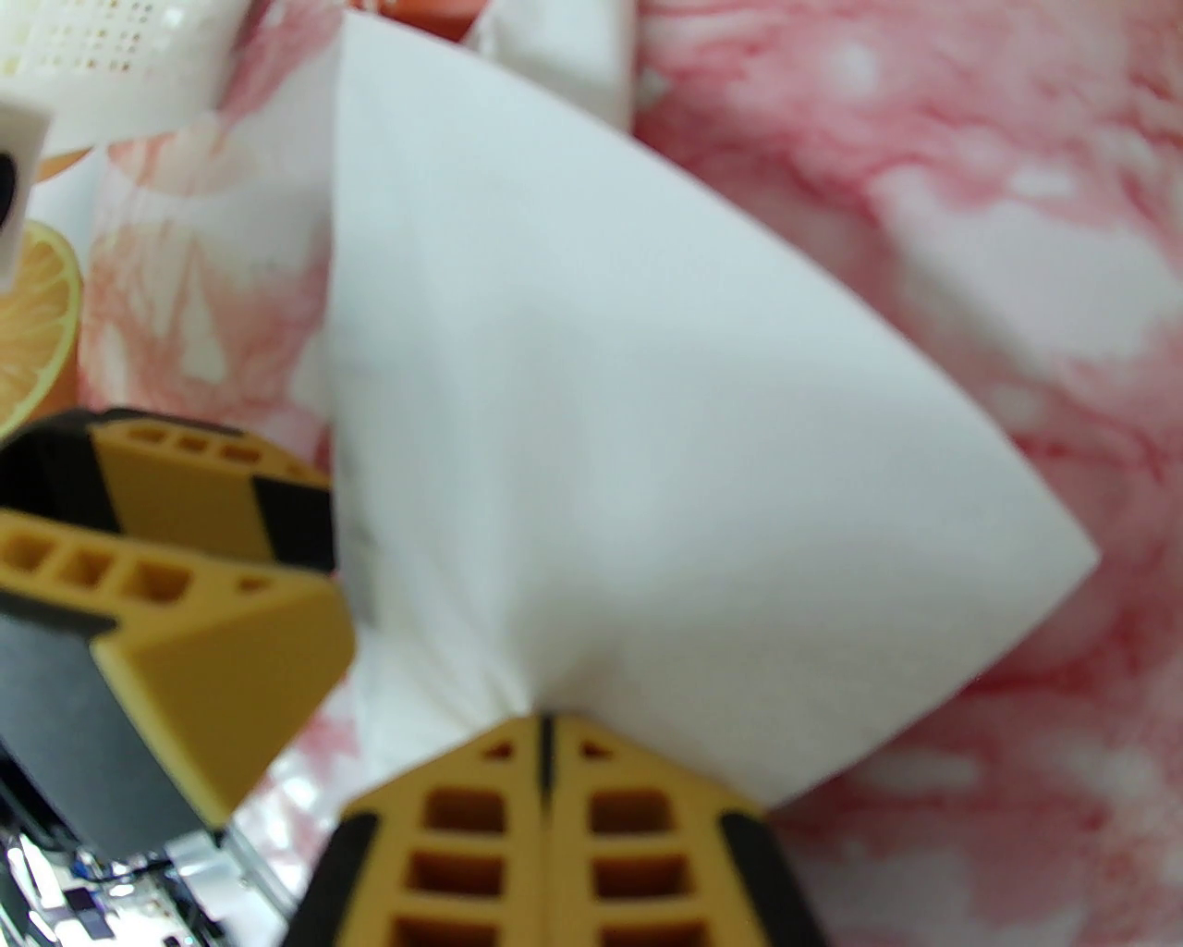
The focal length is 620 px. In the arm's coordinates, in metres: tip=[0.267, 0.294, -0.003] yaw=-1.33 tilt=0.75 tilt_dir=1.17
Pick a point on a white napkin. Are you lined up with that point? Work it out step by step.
White napkin: at (651, 485)
Spot straight below the gripper: (581, 745)
Gap right in the picture: about 0.018 m
Gap up in the picture: about 0.046 m
Picture right, in the arm's axes = (cos(yaw), sin(yaw)) = (cos(-1.33), sin(-1.33)) = (0.238, -0.971)
Picture up, in the arm's axes = (-sin(yaw), cos(yaw)) = (0.971, 0.238)
Move = gap right * picture right + gap up * picture up = 0.018 * (0.238, -0.971) + 0.046 * (0.971, 0.238) = (0.049, -0.007) m
New position = tip + move = (0.267, 0.294) + (0.049, -0.007) = (0.316, 0.287) m
Length of the move = sqrt(0.049^2 + (-0.007)^2) = 0.049 m
Lined up (within 0.02 m)? 0.049 >= 0.02, so no
